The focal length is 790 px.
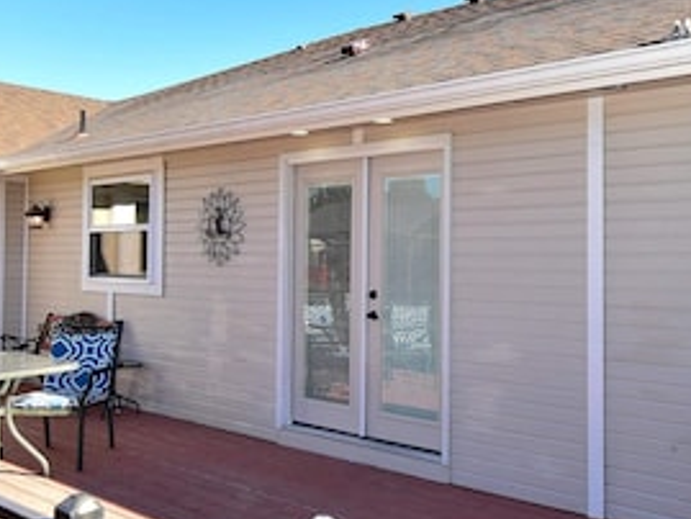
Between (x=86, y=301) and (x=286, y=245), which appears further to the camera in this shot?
(x=86, y=301)

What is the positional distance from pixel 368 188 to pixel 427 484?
205 centimetres

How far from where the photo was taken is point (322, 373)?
597 centimetres

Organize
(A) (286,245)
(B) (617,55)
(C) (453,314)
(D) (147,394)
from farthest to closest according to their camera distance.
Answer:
(D) (147,394), (A) (286,245), (C) (453,314), (B) (617,55)

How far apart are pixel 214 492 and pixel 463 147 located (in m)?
2.59

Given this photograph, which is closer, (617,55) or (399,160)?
(617,55)

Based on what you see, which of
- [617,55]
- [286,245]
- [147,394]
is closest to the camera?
[617,55]

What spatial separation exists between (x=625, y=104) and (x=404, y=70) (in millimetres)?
2072

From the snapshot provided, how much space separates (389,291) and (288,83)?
8.97 feet

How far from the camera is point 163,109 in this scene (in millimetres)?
9064

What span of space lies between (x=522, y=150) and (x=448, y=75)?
0.78 meters

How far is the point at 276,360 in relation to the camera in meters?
6.18

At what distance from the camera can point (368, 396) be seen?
18.4 ft

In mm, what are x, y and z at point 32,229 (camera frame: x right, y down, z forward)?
(-3408, -338, 8954)

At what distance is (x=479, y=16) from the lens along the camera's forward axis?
273 inches

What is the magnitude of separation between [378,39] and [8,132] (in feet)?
15.6

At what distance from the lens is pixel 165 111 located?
8.75 m

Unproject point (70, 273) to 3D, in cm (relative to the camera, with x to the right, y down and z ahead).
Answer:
(-280, 13, 839)

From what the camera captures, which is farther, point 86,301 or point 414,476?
point 86,301

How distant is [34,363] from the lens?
219 inches

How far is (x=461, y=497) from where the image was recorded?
4.69 meters

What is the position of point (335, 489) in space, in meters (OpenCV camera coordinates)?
(-0.05, 1.39, 4.85)

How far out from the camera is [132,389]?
7.60 meters
